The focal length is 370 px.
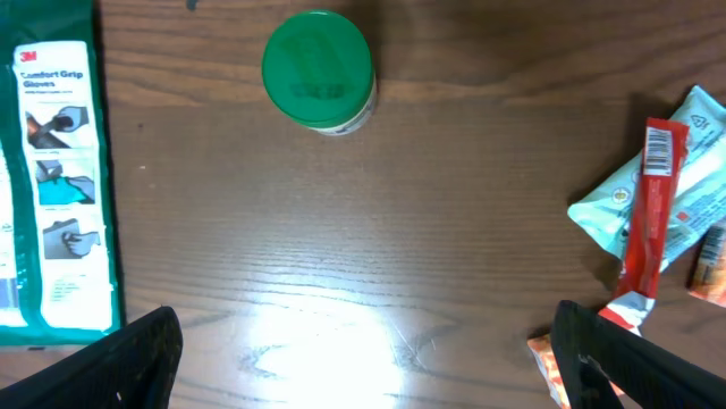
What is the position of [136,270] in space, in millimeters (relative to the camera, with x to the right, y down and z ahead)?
(-199, 61, 326)

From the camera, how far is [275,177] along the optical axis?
0.308 m

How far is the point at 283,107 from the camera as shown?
217 millimetres

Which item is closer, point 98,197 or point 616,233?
point 616,233

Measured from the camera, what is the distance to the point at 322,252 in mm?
310

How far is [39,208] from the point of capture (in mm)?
314

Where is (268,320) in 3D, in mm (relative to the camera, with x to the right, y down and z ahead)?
(-80, 103, 320)

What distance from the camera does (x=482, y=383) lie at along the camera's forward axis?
30.9 cm

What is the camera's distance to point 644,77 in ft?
0.908

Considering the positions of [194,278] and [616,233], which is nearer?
[616,233]

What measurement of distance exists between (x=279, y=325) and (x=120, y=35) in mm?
280

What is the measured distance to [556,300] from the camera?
298 millimetres

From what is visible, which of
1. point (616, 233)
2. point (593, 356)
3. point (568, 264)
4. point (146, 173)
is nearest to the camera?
point (593, 356)

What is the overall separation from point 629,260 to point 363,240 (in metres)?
0.199

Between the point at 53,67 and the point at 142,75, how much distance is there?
0.068m

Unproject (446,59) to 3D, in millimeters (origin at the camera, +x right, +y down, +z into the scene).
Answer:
(68, -112, 287)

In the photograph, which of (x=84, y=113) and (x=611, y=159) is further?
(x=84, y=113)

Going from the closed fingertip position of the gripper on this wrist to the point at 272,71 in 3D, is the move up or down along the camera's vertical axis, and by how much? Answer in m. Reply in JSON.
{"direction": "up", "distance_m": 0.112}

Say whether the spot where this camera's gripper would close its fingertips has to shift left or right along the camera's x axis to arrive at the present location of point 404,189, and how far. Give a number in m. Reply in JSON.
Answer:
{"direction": "right", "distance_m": 0.037}

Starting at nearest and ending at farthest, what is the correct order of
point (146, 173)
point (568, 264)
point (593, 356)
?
point (593, 356), point (568, 264), point (146, 173)

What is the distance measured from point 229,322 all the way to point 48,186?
0.192 meters

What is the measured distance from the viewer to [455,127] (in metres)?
0.292

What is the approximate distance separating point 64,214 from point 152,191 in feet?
0.252

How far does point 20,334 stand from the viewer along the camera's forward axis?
1.072 feet

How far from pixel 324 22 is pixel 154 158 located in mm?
198

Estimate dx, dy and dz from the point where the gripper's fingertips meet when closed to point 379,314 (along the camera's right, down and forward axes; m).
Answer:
(0.017, 0.059, 0.216)

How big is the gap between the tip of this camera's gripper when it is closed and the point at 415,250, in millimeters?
214
